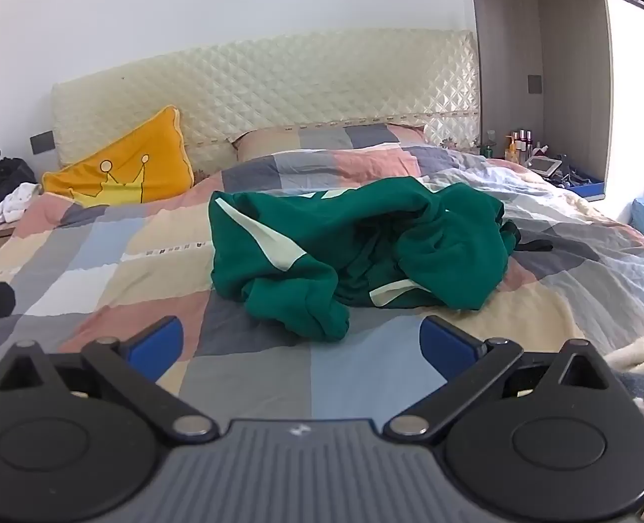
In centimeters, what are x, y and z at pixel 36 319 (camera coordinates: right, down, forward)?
(-53.4, 12.4, 53.7)

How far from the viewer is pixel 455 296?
445 millimetres

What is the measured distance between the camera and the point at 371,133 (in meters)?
1.252

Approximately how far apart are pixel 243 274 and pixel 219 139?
935 mm

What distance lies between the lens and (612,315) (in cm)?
41.3

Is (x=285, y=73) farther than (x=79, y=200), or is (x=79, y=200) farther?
(x=285, y=73)

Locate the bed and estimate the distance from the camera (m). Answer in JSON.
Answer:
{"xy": [96, 282], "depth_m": 0.663}

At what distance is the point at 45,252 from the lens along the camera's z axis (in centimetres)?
79.5

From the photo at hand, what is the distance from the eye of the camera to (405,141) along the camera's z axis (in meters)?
1.237

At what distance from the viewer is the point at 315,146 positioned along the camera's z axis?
1171 mm

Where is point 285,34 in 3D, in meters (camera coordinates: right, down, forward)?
(-0.134, -0.875, 1.225)

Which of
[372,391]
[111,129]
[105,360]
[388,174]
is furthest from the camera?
[111,129]

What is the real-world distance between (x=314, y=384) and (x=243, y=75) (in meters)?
1.187

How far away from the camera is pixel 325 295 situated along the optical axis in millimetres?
429

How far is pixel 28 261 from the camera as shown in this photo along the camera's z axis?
76.0cm

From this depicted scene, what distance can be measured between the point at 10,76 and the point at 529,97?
245.7 cm

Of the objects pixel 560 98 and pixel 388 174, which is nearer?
pixel 388 174

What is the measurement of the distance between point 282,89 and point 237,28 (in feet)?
1.090
